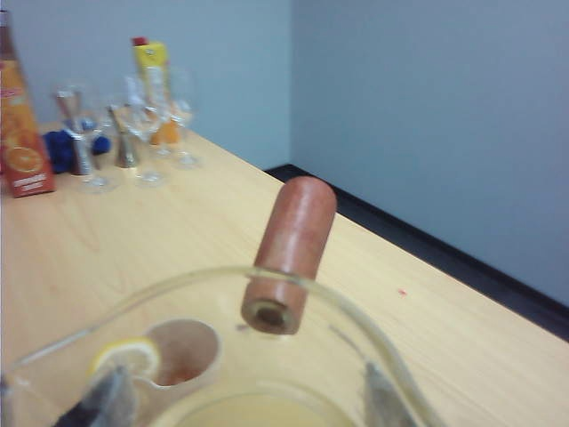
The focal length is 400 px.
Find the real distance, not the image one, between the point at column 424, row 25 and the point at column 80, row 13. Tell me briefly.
Around 135 centimeters, point to point.
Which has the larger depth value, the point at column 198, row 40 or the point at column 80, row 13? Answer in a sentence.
The point at column 198, row 40 is deeper.
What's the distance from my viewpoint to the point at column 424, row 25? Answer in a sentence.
That's 159 centimeters.
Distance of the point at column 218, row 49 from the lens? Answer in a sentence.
I'd say 202 centimeters.
